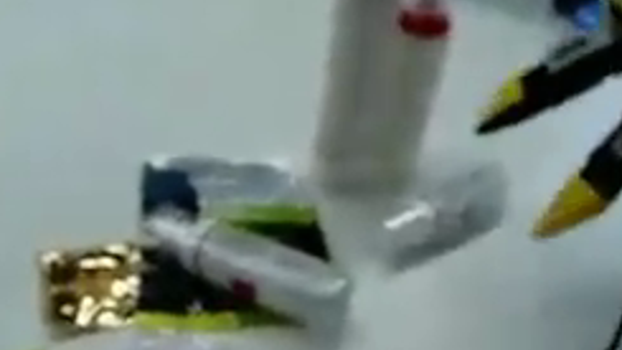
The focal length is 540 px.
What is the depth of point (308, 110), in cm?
49.5
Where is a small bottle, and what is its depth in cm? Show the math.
Pixel: (252, 267)
Endpoints: (233, 296), (256, 236)
Span in the image = √((256 - 233)² + (296 - 236)²) = 64 px
Real span ≈ 3.5 cm
Depth = focal length × real span / span in the image = 540 × 3.5 / 64 = 29.5 cm
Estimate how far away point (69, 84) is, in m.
0.458
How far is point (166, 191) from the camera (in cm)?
35.3
